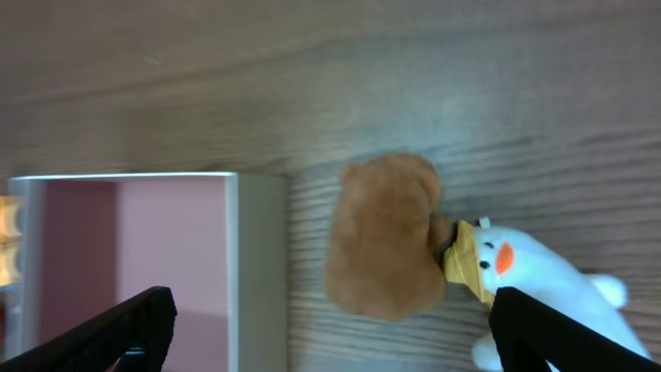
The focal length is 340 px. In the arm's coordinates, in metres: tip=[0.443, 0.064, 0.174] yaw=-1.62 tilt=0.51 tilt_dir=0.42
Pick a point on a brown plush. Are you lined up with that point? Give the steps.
Brown plush: at (384, 248)
Going straight down, the gripper lands at: (373, 246)
Error right in the image ≈ 0.007 m
Error up in the image ≈ -0.001 m
Image right, in the arm's axes = (cos(yaw), sin(yaw)) = (cos(-1.62), sin(-1.62)) = (-0.049, -0.999)
Image up, in the arm's axes = (-sin(yaw), cos(yaw)) = (0.999, -0.049)
Move = error right × image right + error up × image up = 0.007 × (-0.049, -0.999) + (-0.001) × (0.999, -0.049) = (-0.001, -0.007) m
New position = tip + move = (0.443, 0.064) + (-0.001, -0.007) = (0.442, 0.057) m
Distance to move = √((-0.001)² + (-0.007)²) = 0.007 m
Lined up (within 0.02 m)? 0.007 < 0.02, so yes
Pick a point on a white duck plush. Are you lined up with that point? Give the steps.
White duck plush: at (537, 279)
Going straight down, the gripper lands at: (373, 246)
Error right in the image ≈ 0.097 m
Error up in the image ≈ -0.019 m
Image right, in the arm's axes = (cos(yaw), sin(yaw)) = (cos(-1.62), sin(-1.62)) = (-0.049, -0.999)
Image up, in the arm's axes = (-sin(yaw), cos(yaw)) = (0.999, -0.049)
Move = error right × image right + error up × image up = 0.097 × (-0.049, -0.999) + (-0.019) × (0.999, -0.049) = (-0.024, -0.096) m
New position = tip + move = (0.443, 0.064) + (-0.024, -0.096) = (0.419, -0.032) m
Distance to move = √((-0.024)² + (-0.096)²) = 0.099 m
Lined up (within 0.02 m)? 0.099 ≥ 0.02, so no
